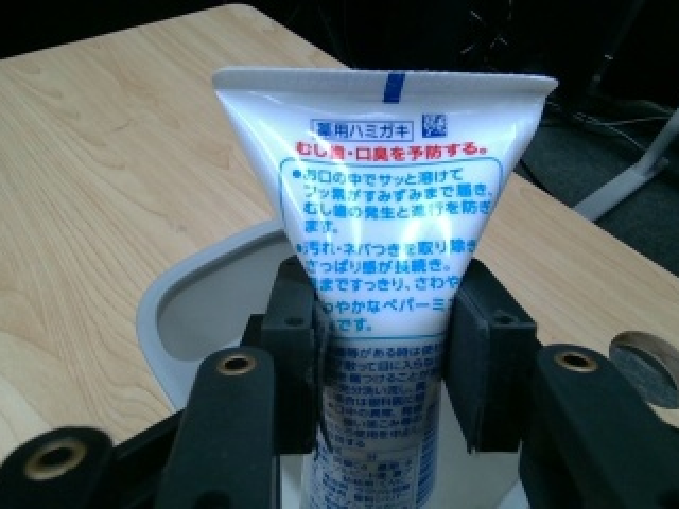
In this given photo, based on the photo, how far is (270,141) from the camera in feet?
0.268

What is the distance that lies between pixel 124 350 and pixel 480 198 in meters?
0.229

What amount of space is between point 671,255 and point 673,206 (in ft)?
0.757

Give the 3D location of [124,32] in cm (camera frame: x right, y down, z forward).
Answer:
(-22.4, -23.1, 47.5)

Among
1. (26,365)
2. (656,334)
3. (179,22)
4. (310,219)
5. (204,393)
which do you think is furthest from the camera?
(179,22)

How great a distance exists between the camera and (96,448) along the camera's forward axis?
0.184ft

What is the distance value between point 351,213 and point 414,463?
51 mm

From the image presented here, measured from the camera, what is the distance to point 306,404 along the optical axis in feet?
0.246

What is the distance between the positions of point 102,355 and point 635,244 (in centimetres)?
145.9

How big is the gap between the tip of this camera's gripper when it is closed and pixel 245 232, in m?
0.071

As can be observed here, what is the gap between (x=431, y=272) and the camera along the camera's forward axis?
0.271 ft

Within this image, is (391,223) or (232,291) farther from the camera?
(232,291)

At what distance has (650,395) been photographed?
0.270 m

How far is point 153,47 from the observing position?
0.461 meters

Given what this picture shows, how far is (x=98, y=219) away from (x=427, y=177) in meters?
0.290

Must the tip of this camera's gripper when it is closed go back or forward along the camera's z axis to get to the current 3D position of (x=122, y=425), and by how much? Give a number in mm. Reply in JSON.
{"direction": "forward", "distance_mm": 113}

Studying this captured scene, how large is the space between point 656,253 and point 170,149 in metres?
1.409

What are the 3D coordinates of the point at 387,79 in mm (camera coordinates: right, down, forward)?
(8, -30, 79)

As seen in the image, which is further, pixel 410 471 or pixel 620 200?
pixel 620 200

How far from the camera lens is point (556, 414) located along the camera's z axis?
0.198 feet

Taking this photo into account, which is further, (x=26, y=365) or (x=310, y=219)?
(x=26, y=365)

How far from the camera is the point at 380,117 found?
8.1cm

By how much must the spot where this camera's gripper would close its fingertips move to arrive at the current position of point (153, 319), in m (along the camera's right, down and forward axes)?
(-0.062, 0.012, 0.019)

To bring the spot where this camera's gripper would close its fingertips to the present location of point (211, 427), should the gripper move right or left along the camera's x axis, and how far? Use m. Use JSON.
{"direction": "left", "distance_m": 0.024}

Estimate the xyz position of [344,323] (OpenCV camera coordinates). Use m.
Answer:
(0.001, 0.013, 0.084)

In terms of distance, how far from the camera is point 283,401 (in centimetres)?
7.4

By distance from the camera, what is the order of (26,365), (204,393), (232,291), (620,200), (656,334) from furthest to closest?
(620,200) > (656,334) > (26,365) > (232,291) > (204,393)
